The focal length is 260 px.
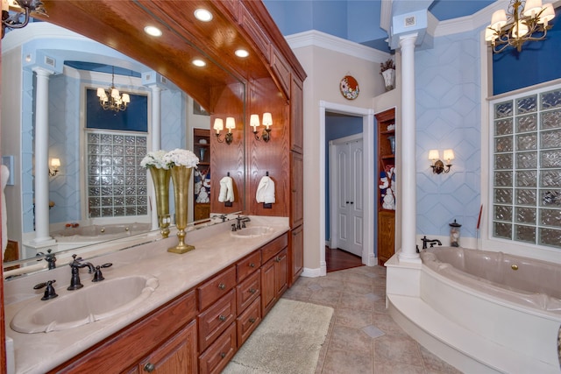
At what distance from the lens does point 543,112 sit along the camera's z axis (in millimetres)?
2881

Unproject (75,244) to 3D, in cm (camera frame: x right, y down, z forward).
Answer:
(-116, 33, 148)

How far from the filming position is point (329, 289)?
3311mm

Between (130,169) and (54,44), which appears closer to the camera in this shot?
(54,44)

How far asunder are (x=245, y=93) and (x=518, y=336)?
3.43 meters

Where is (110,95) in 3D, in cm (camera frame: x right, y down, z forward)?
(-109, -59, 167)

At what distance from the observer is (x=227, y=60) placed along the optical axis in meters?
2.65

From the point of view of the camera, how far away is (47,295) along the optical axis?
1.17 meters

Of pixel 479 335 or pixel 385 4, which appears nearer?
pixel 479 335

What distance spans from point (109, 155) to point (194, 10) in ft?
3.73

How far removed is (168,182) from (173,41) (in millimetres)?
1155

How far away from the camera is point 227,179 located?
304 cm

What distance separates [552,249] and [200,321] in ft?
12.0

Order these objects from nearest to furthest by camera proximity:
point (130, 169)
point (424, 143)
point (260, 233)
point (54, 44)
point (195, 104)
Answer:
point (54, 44) → point (130, 169) → point (195, 104) → point (260, 233) → point (424, 143)

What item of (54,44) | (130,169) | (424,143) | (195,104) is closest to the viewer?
(54,44)

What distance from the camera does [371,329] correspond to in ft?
7.99

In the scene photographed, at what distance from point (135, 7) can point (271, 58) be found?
1.19 m

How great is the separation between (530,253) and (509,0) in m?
2.90

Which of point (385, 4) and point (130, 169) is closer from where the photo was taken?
point (130, 169)

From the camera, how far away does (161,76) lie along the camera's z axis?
6.89 ft

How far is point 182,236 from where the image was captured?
1995mm

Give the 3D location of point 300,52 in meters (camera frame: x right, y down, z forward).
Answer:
(0.28, -1.94, 3.72)

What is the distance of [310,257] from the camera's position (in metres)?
3.74
